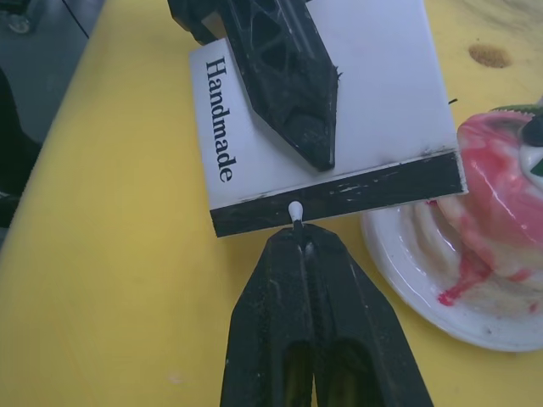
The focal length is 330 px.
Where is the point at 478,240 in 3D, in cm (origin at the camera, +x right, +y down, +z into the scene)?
(8.0, 1.5, 12.7)

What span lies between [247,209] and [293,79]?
0.044m

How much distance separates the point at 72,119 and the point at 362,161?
16.9 centimetres

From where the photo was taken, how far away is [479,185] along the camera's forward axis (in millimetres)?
122

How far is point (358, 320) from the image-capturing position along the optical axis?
61mm

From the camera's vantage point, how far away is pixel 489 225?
123 mm

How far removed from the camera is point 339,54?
0.335ft

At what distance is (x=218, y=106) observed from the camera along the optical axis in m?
0.117

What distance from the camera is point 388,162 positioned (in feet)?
0.312

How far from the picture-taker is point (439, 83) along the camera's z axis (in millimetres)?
92

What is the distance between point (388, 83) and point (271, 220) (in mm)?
54

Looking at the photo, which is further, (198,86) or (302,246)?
(198,86)

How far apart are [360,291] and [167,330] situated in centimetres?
9.7

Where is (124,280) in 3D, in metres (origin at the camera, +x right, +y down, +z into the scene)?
(-0.064, 0.034, 0.143)

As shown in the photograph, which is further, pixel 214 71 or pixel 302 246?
pixel 214 71

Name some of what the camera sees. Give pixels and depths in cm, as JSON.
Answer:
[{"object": "match", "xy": [295, 214], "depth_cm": 10.2}]

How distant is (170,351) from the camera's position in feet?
0.430

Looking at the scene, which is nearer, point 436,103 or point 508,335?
point 436,103
